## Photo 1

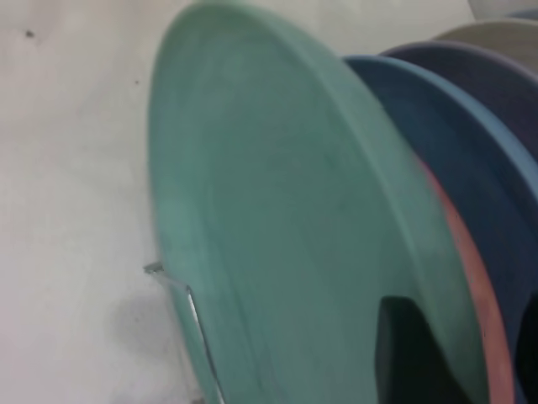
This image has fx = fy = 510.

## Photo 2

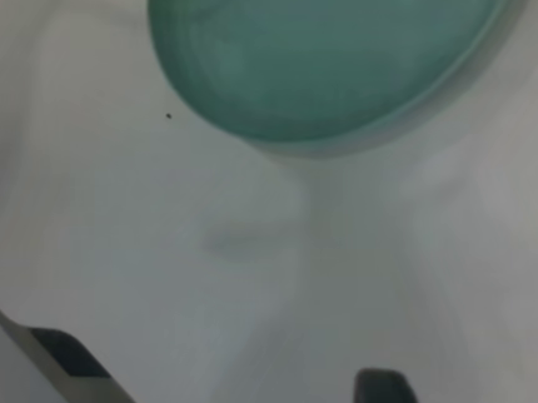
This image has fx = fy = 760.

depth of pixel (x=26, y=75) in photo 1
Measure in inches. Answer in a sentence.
The estimated depth of pixel (x=26, y=75) in photo 1 from the camera is 12.4 inches.
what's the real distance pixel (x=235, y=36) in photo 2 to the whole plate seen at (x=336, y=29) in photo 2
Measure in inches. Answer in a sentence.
Pixel (x=235, y=36) in photo 2 and the whole plate seen at (x=336, y=29) in photo 2 are 2.3 inches apart.
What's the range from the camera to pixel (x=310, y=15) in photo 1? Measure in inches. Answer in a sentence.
Pixel (x=310, y=15) in photo 1 lies at roughly 15.2 inches from the camera.
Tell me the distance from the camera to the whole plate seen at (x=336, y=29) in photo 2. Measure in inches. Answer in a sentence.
From the look of it, the whole plate seen at (x=336, y=29) in photo 2 is 15.3 inches from the camera.
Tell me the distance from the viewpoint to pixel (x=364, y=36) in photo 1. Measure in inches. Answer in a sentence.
Looking through the camera, pixel (x=364, y=36) in photo 1 is about 15.7 inches away.
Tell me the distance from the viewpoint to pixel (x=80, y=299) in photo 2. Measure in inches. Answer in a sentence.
The z-distance from the camera to pixel (x=80, y=299) in photo 2 is 17.1 inches.
